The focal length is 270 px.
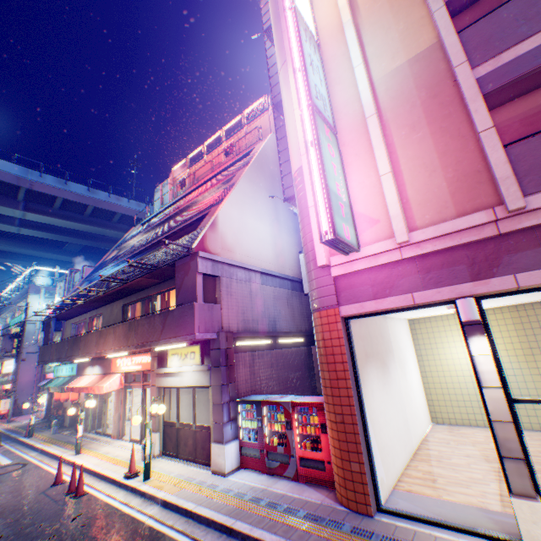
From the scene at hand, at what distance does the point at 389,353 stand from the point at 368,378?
2.46m

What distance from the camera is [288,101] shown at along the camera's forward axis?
9.40 meters

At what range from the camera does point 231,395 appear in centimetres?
933

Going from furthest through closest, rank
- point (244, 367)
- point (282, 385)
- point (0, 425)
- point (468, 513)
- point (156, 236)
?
point (0, 425) → point (156, 236) → point (282, 385) → point (244, 367) → point (468, 513)

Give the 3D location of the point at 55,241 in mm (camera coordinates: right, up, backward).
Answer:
(-38523, 5222, -48438)

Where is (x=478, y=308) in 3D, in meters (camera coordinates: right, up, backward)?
(4.23, -0.78, -5.50)

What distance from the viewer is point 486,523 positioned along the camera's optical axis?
5211mm

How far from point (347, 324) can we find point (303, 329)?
7.43 m

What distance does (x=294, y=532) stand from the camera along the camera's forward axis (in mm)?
5480

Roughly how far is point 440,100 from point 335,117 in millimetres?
2748

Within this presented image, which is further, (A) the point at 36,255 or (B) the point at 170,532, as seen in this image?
(A) the point at 36,255

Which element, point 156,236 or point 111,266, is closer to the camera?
point 156,236

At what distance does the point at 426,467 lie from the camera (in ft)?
25.1

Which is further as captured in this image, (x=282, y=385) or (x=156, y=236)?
(x=156, y=236)

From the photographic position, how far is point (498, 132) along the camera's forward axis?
6461 millimetres

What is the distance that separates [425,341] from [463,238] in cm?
819

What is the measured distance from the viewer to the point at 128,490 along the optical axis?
847cm

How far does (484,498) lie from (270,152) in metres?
16.7

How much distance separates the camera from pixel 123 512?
7277mm

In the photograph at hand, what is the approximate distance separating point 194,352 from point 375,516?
7146 millimetres

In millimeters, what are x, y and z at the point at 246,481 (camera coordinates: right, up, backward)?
(-703, -6155, -7895)

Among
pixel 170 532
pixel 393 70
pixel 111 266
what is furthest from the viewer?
pixel 111 266

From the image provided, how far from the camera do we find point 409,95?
22.2 ft
